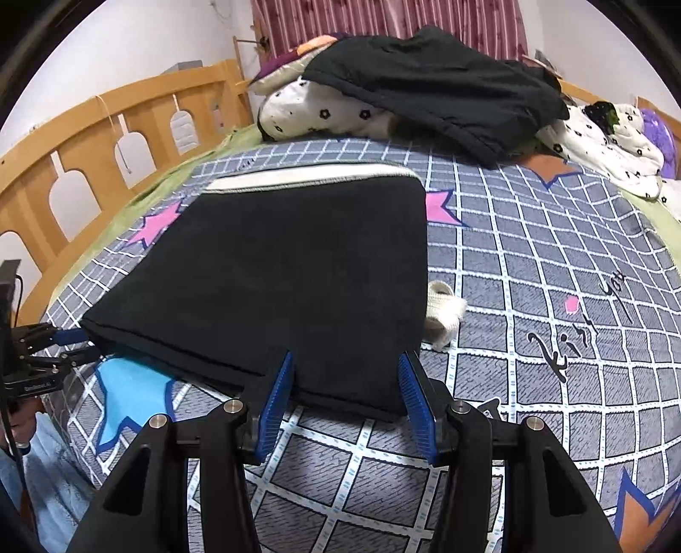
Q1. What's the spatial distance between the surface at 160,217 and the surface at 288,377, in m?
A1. 0.505 meters

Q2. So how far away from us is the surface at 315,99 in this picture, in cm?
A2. 48.8 centimeters

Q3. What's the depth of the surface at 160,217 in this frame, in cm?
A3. 41.9 centimeters

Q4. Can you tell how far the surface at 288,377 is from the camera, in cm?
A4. 10.3 centimeters

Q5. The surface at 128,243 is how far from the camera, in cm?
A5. 36.8 centimeters

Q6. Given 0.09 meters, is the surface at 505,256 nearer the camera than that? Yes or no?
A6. no

